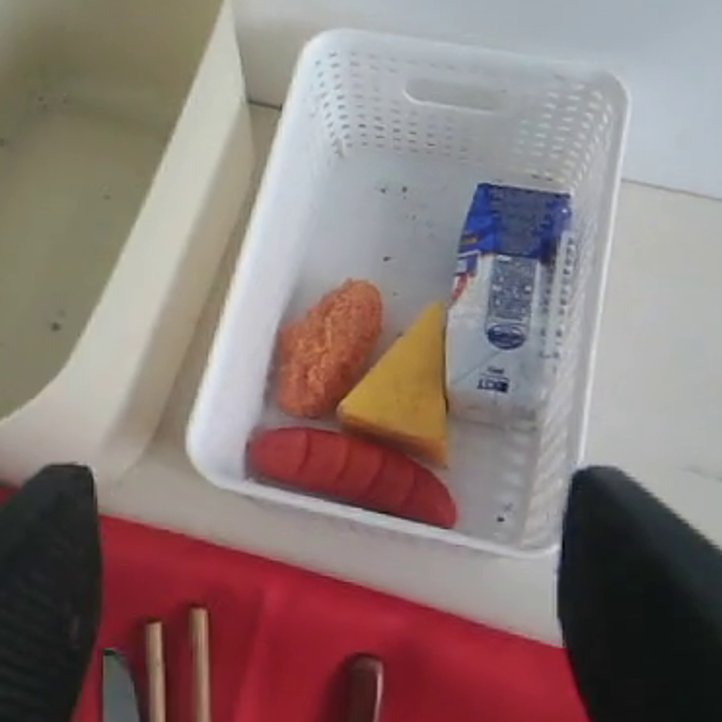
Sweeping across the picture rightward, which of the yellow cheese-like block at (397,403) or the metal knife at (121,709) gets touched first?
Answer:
the metal knife
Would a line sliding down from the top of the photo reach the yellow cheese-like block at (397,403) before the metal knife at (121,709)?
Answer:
yes
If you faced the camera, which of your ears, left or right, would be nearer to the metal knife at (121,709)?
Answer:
right
